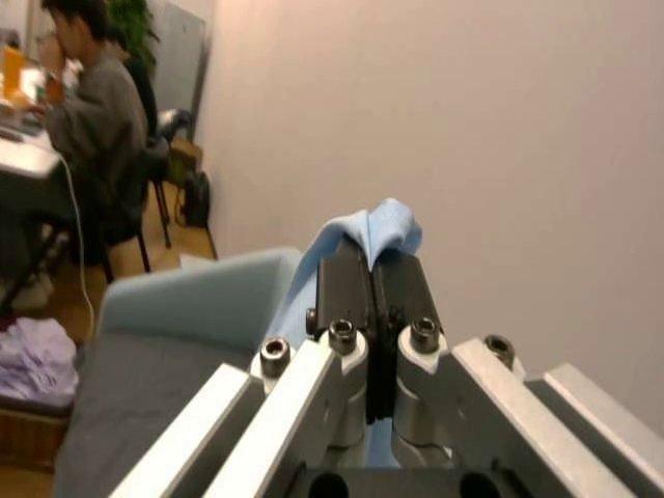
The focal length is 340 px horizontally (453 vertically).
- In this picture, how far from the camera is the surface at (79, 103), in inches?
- 51.5 in
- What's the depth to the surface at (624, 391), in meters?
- 0.554 m
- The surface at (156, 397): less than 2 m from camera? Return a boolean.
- true
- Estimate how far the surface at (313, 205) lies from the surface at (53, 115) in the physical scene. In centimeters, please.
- 104.5 cm
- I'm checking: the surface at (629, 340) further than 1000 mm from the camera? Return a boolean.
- false
